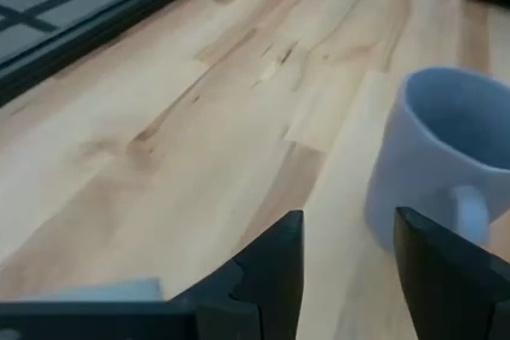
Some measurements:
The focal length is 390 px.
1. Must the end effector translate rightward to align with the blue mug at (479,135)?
Yes.
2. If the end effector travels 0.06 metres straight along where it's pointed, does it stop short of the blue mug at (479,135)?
Yes.
